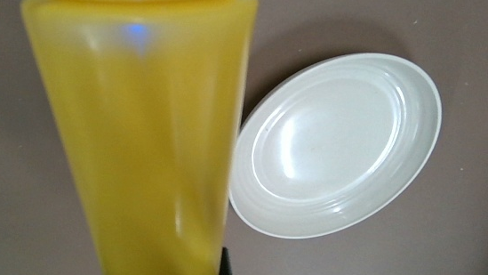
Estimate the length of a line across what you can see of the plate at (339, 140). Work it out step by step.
Physical span: about 19.6 cm
Opposite edges: (235, 210), (431, 79)
Apparent span = sqrt((431 - 235)^2 + (210 - 79)^2) = 236 px
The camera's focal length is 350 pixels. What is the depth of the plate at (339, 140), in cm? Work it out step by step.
Depth = focal length * physical span / apparent span = 350 * 19.6 / 236 = 29.1 cm
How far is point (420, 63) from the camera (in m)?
0.296
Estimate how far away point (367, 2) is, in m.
0.255
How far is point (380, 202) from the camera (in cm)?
35.2
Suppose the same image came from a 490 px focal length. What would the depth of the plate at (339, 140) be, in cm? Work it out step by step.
Depth = focal length * physical span / apparent span = 490 * 19.6 / 236 = 40.7 cm
